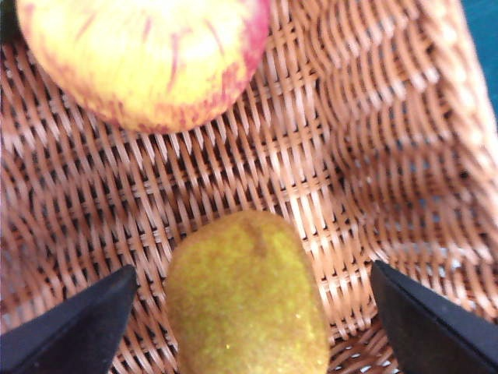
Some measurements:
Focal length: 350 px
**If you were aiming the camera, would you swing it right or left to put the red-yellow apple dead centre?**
left

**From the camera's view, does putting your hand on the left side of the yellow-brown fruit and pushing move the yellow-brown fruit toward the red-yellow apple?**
no

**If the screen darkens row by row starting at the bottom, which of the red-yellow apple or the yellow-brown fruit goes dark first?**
the yellow-brown fruit

